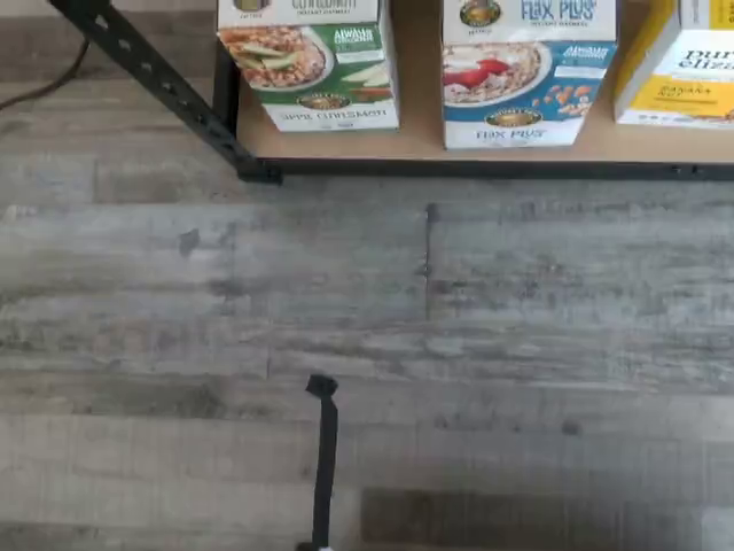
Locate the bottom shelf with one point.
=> (482, 168)
